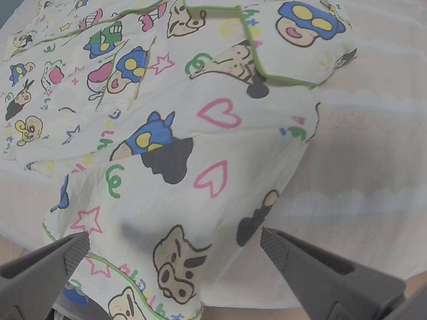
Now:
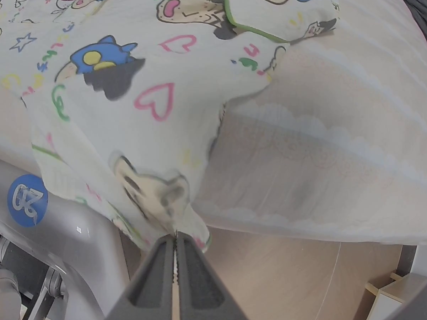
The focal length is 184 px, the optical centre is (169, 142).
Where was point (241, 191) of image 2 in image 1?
[280, 290]
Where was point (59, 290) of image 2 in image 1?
out of view
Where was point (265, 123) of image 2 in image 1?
[298, 220]
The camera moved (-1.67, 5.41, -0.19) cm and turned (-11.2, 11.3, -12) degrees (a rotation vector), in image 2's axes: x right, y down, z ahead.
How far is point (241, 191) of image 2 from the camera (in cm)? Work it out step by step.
Match in image 1: (280, 290)
Lens distortion: too large to triangulate
Depth by eye: about 11.9 cm
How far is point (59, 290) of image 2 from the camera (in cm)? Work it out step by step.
Match in image 1: out of view, so can't triangulate
Depth by eye: about 30.5 cm
